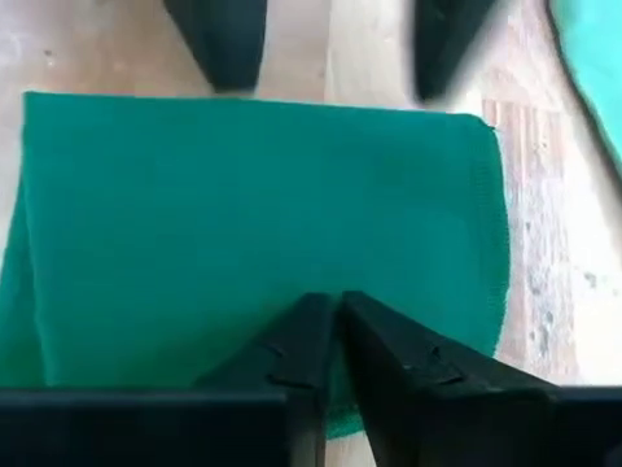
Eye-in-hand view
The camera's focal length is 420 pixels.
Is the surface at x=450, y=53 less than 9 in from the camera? yes
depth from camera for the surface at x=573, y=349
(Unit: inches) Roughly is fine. approximately 5 in
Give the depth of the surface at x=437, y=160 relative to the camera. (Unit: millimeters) approximately 126 mm
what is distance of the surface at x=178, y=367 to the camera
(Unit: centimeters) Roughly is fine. approximately 10 cm
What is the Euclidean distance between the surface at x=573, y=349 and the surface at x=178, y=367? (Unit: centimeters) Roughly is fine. approximately 11 cm
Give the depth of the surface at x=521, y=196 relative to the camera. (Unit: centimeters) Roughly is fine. approximately 13 cm
